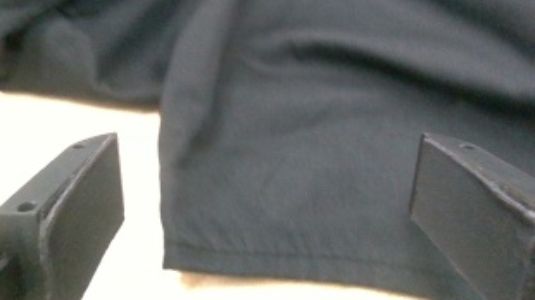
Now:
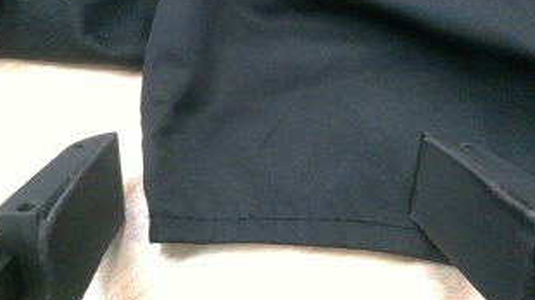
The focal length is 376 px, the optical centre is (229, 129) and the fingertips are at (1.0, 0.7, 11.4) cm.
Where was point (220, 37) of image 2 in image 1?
[225, 78]
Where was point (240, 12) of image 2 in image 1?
[246, 60]
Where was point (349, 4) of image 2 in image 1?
[347, 54]
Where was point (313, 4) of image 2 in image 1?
[314, 54]
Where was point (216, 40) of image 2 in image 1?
[222, 81]
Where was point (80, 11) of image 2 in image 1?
[94, 57]
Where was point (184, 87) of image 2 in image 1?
[200, 122]
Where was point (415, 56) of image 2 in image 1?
[404, 101]
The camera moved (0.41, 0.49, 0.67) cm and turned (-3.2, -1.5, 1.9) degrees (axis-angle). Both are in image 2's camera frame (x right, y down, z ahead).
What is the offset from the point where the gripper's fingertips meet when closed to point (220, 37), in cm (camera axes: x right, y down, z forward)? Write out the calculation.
In image 1: (225, 78)
Lens distortion: small, but the point shifts too little to triangulate reliably
Depth by eye ≈ 11.4 cm
Right of the camera = (x - centre x) * depth / focal length = (220 - 229) * 11.4 / 376 = -0.3 cm
Down from the camera = (y - centre y) * depth / focal length = (37 - 129) * 11.4 / 376 = -2.8 cm
From the fingertips = (right, down, depth) - fingertips = (-0.3, -2.8, 11.4) - (1.0, 0.7, 11.4) = (-1.3, -3.5, 0.0) cm
If I closed now, would that point be between the fingertips? no
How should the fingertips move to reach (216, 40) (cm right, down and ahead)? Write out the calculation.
In image 1: (222, 81)
Lens distortion: small
With the camera's turn undone = (222, 81) rotated by (3.2, 1.5, -1.9) degrees = (230, 60)
Disparity in y = 60 - 40 = 20 px
Pixels from centre = 60 - 129 = -69 px
Depth = (focal length * move down - pixels from centre * move ahead) / disparity = (376 * 0.49 - (-69) * 0.67) / 20 = (184.24 - (-46.23)) / 20 = 230.47 / 20 = 11.5 cm
Right of the camera = (x - centre x) * depth / focal length = (216 - 229) * 11.5 / 376 = -0.4 cm
Down from the camera = (y - centre y) * depth / focal length = (40 - 129) * 11.5 / 376 = -2.7 cm
From the fingertips = (right, down, depth) - fingertips = (-0.4, -2.7, 11.5) - (1.0, 0.7, 11.4) = (-1.4, -3.4, 0.1) cm
If I closed now, would that point be between the fingertips? no
